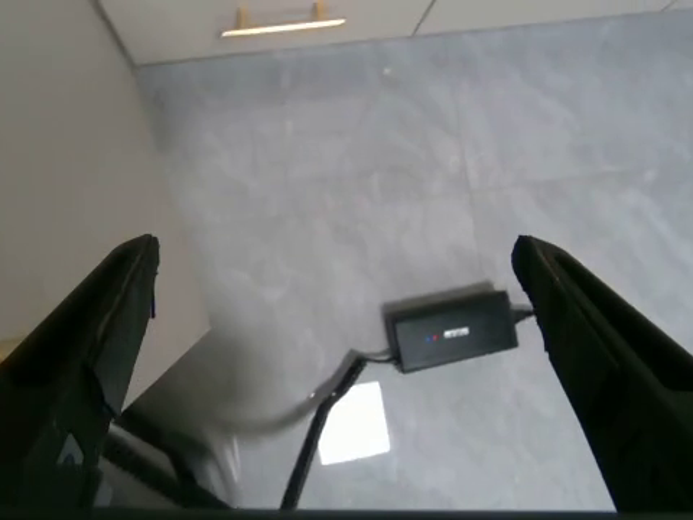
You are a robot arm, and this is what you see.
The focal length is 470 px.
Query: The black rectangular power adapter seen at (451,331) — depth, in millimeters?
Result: 773 millimeters
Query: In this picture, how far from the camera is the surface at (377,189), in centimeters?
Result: 81.7 centimeters
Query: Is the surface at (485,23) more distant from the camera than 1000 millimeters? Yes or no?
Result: No
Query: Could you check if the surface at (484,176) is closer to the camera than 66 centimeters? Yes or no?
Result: No
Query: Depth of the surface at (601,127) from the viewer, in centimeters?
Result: 89.7 centimeters
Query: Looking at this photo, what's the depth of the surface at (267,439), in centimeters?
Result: 77.4 centimeters
